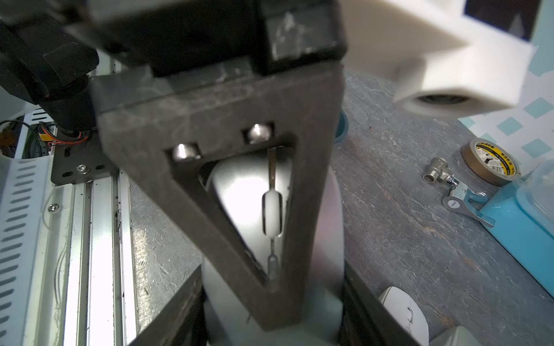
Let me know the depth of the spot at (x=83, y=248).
22.2cm
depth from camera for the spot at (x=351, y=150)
37.5cm
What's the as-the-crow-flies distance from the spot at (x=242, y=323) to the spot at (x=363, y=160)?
35.0cm
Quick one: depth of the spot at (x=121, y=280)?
21.3cm
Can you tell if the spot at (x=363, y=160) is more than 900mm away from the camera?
no
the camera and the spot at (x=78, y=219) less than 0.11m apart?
no
